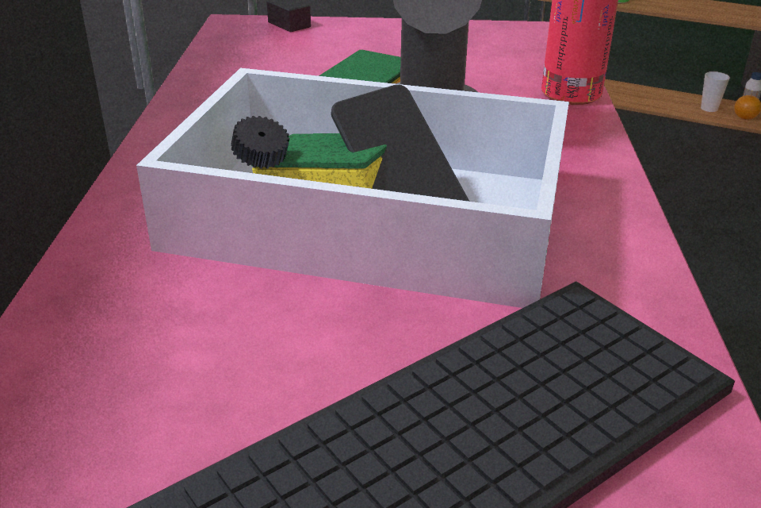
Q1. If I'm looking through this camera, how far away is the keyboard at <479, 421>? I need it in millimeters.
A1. I'd estimate 474 millimeters.

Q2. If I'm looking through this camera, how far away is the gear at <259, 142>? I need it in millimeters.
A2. I'd estimate 645 millimeters.

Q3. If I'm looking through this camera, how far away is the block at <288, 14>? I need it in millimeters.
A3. I'd estimate 1057 millimeters.

